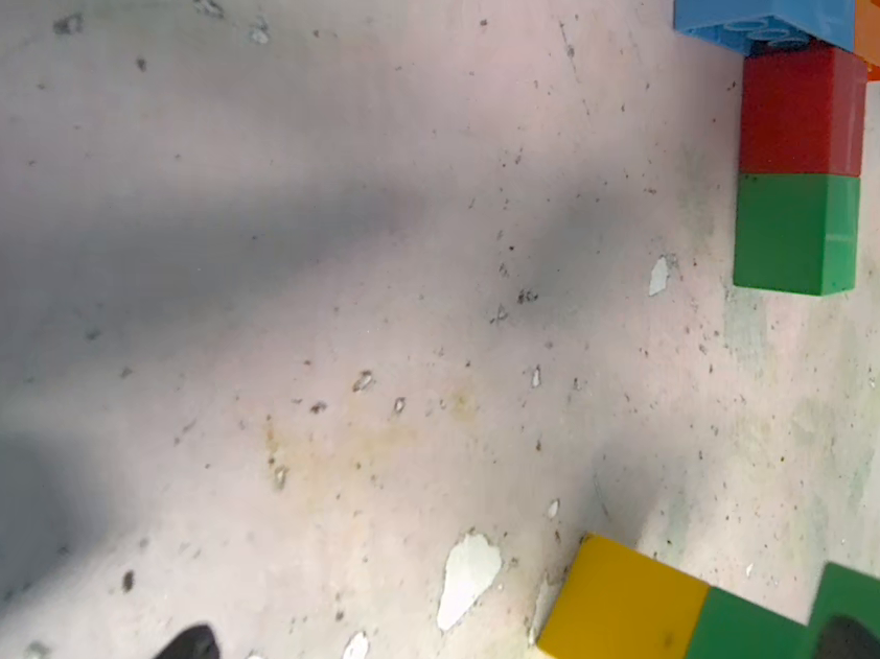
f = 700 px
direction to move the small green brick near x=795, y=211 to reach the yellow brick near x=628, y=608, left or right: left
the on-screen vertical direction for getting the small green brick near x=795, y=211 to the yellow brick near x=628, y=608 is down
